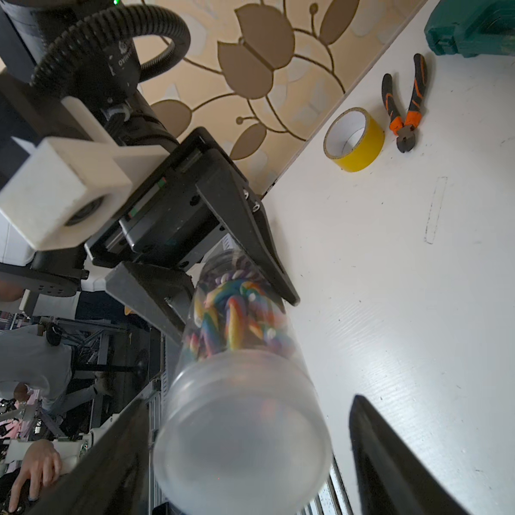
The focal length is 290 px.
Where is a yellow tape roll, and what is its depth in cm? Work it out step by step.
Location: (353, 143)
Edges: (334, 121), (373, 160)
Span in pixels = √((373 − 334)² + (160 − 121)²) = 55 px
Actual span ≈ 10.0 cm
Distance = focal length × actual span / span in pixels = 290 × 10.0 / 55 = 52.7 cm
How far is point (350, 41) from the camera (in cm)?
58.1
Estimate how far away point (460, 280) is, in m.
0.343
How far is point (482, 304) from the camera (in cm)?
32.0
